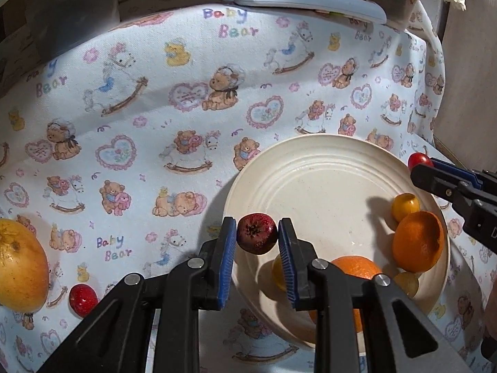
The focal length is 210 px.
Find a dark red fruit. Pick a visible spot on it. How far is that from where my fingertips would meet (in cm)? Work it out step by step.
Where the fingertips would meet: pixel (254, 223), depth: about 13.1 cm
Dark red fruit: pixel (256, 238), depth: about 11.0 cm
Forward = object depth - fingertip depth = 11.0 - 13.1 = -2.1 cm
Right of the fingertips: about 0.2 cm
Down from the fingertips: about 0.3 cm
Total distance = sqrt(forward^2 + right^2 + down^2) = sqrt((-2.1)^2 + 0.2^2 + 0.3^2) = 2.1 cm
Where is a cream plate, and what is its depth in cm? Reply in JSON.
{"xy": [311, 159], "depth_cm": 20.0}
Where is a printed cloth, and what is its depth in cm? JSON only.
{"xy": [187, 104], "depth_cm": 14.4}
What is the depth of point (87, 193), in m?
0.145
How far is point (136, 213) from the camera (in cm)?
16.4
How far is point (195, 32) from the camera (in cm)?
10.9
